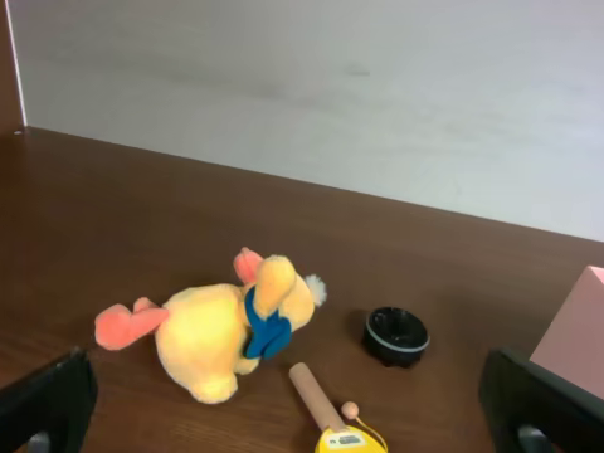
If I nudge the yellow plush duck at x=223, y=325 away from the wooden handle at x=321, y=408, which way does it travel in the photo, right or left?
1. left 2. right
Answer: 1
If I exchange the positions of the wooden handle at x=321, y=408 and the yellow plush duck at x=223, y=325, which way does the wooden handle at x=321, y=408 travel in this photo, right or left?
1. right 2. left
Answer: 2
